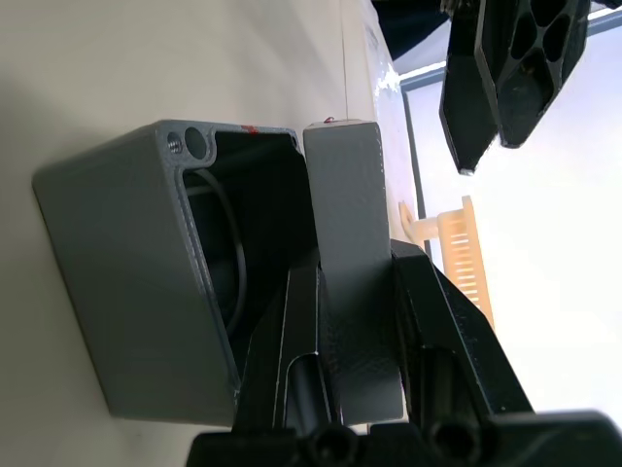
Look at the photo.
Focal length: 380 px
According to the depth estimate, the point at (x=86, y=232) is 9.1 cm from the camera.
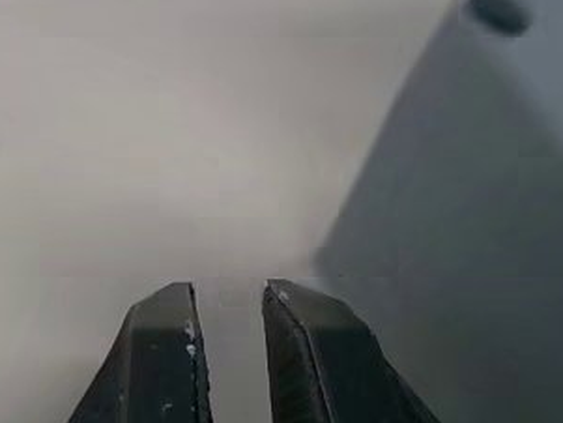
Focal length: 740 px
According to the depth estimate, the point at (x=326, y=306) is 8.6 cm from the camera.
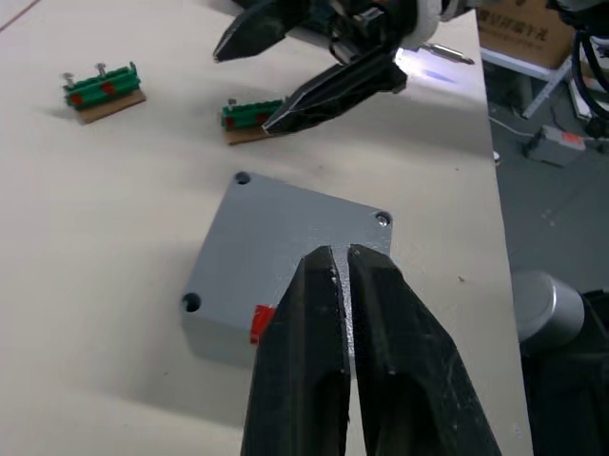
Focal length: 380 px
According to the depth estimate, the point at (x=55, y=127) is 24.3 cm from the camera.
